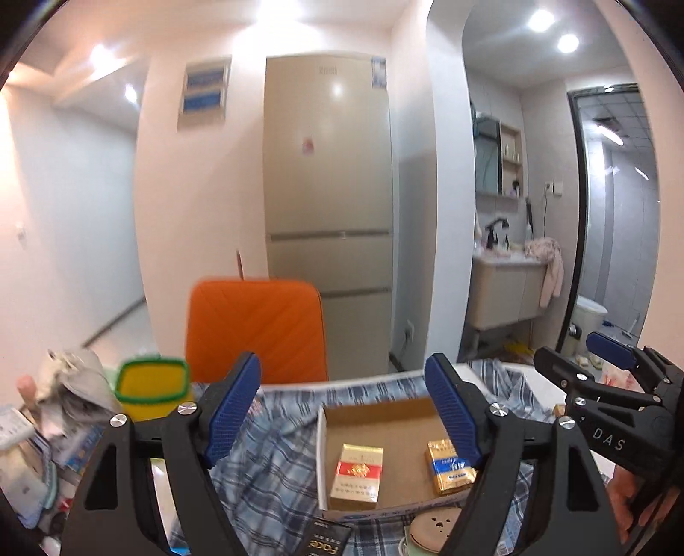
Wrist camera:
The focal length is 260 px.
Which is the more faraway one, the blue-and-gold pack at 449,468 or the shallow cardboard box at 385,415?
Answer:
Looks like the shallow cardboard box.
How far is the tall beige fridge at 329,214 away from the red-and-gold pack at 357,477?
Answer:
Roughly 89.2cm.
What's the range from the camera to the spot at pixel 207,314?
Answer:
It's roughly 57.3cm from the lens.
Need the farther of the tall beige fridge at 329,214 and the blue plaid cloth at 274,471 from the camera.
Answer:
the tall beige fridge
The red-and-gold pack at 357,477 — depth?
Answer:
Close to 25.8cm.
